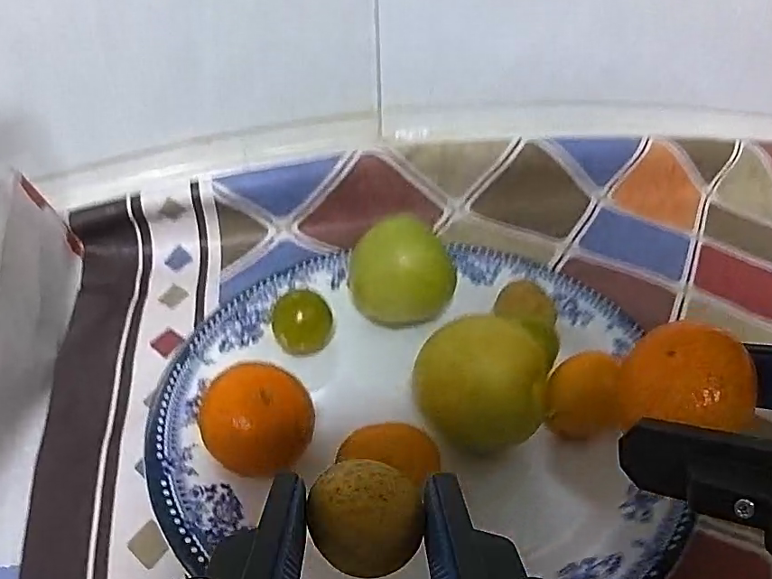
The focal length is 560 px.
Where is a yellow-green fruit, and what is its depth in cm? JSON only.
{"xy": [479, 381], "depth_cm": 17.9}
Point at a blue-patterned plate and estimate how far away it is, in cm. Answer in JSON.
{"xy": [226, 503], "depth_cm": 18.3}
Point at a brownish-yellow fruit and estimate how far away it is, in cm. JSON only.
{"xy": [365, 516], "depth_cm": 10.8}
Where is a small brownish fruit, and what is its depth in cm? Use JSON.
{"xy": [526, 303], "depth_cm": 23.7}
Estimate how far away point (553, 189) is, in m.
0.343
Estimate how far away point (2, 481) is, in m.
0.194
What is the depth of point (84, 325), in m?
0.269
